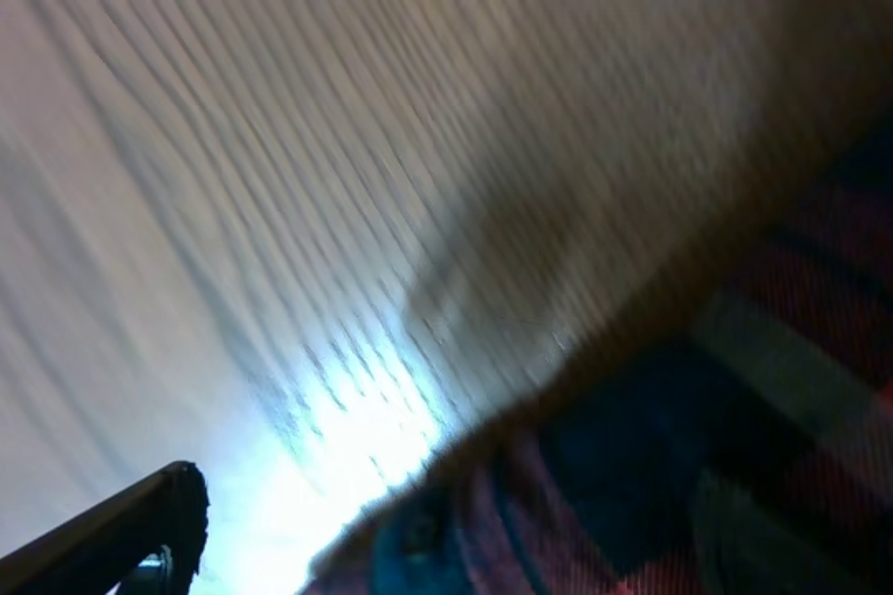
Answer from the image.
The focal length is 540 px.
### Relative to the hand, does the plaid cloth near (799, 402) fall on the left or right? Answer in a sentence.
The side of the gripper that the plaid cloth is on is the right.

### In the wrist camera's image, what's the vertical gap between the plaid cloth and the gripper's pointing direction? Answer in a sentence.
Seen from the wrist camera, the plaid cloth sits off the gripper axis vertically, at 1.5cm up.

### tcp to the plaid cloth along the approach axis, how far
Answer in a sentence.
The fingertips would come level with the plaid cloth after a forward move of 0.5cm.

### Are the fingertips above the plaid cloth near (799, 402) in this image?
No.

